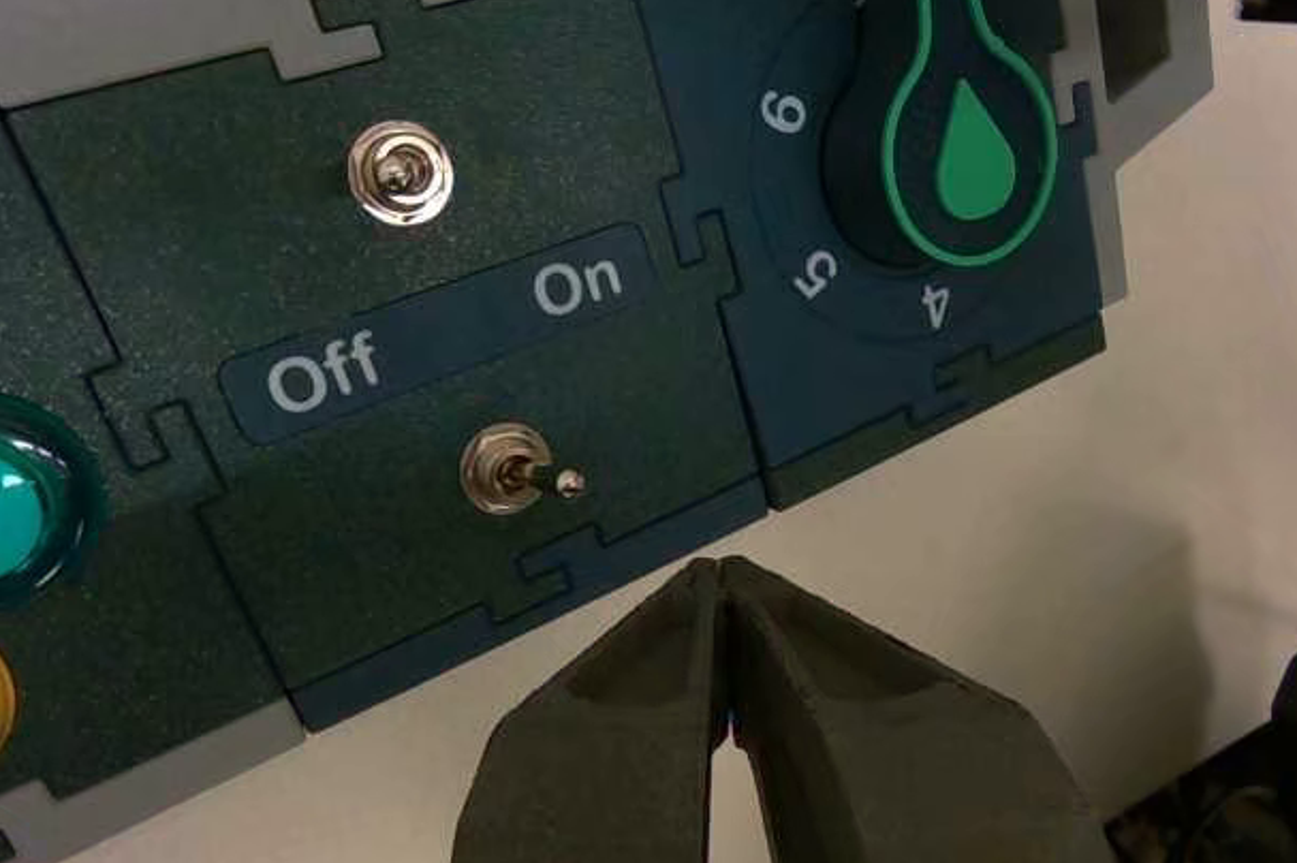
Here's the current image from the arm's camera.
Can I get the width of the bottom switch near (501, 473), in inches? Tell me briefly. The bottom switch near (501, 473) measures 0.7 inches across.
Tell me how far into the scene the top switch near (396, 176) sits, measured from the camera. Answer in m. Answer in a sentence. Looking through the camera, the top switch near (396, 176) is about 0.150 meters away.
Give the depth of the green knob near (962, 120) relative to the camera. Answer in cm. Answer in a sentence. The camera sees the green knob near (962, 120) at a depth of 17.0 centimeters.
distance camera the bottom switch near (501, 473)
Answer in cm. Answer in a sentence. Relative to the camera, the bottom switch near (501, 473) sits at a depth of 16.6 centimeters.
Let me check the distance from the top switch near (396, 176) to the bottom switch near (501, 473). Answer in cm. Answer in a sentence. The bottom switch near (501, 473) lies at a distance from the top switch near (396, 176) of about 5.3 centimeters.
